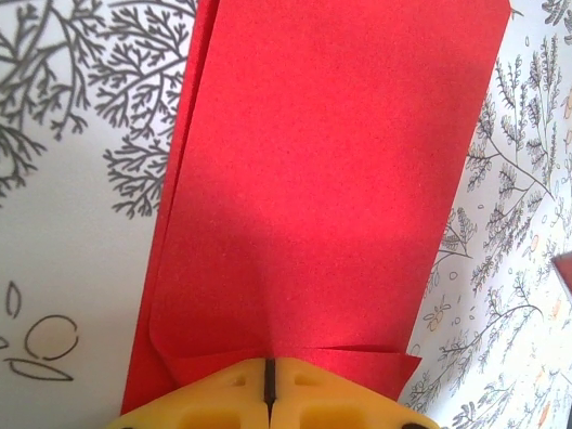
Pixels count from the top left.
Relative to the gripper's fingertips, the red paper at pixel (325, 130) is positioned 12 mm right, 50 mm up and 20 mm forward.
